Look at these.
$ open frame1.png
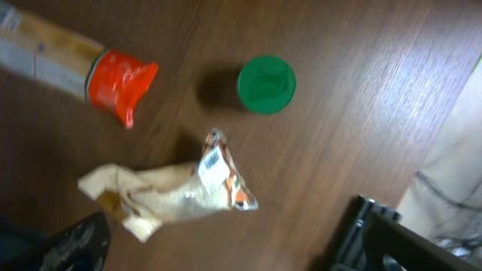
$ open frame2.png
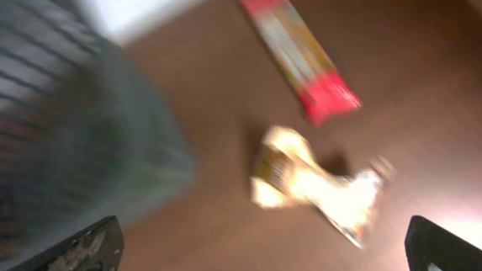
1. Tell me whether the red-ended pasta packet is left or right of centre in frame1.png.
Left
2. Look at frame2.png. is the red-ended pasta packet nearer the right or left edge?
Right
